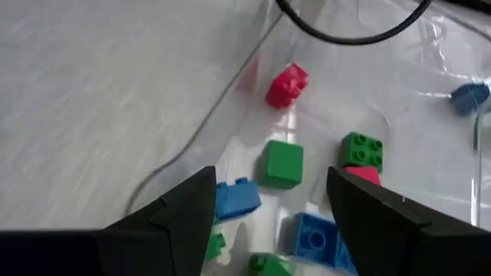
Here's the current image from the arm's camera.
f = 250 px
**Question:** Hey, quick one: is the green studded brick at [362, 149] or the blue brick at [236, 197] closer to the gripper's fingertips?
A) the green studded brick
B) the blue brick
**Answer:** B) the blue brick

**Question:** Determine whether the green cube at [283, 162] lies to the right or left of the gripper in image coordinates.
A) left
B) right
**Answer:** B) right

